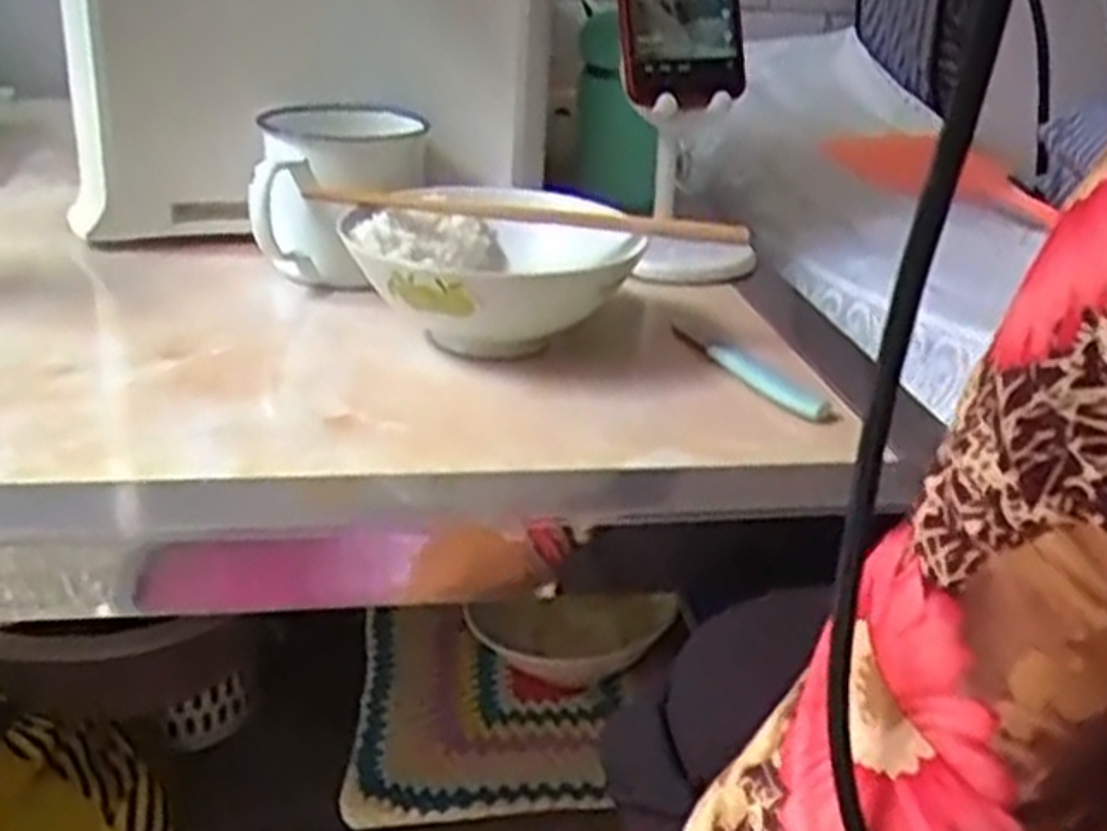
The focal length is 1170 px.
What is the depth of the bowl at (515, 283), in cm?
60.7
